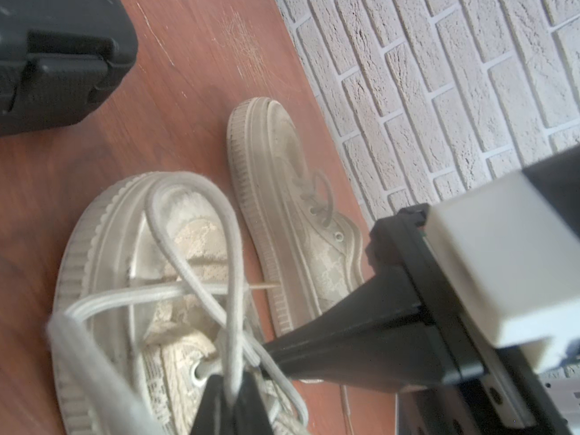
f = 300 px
Estimate depth: the spot at (100, 343).
Answer:
9.5 cm.
what is distance of the spot at (487, 58) to the camera
Answer:
61.7 cm.
Tell me how far into the scene the spot at (146, 21) sits, measured from the camera.
Answer:
22.8 cm.
